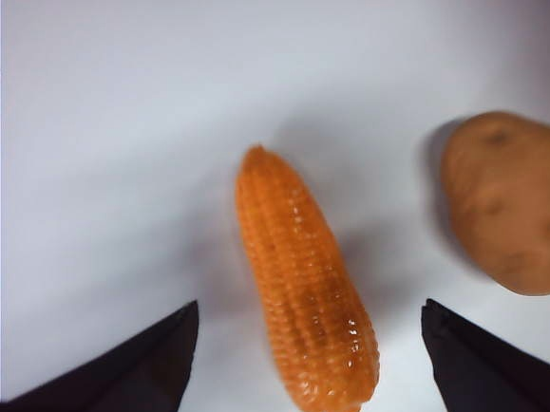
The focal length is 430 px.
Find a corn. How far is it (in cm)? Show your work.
Location: (321, 337)
Edge pixels: (261, 295), (343, 267)
Size in the image = sqrt((343 - 261)^2 + (295 - 267)^2) = 87 px
Physical size: about 4.0 cm
Depth = focal length * physical size / size in the image = 430 * 4.0 / 87 = 19.8 cm
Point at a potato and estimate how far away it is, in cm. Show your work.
Location: (518, 180)
Edge pixels: (502, 112), (542, 295)
Size in the image = sqrt((542 - 502)^2 + (295 - 112)^2) = 187 px
Physical size: about 8.9 cm
Depth = focal length * physical size / size in the image = 430 * 8.9 / 187 = 20.5 cm
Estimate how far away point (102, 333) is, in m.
0.232
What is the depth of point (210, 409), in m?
0.228
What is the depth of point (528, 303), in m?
0.240
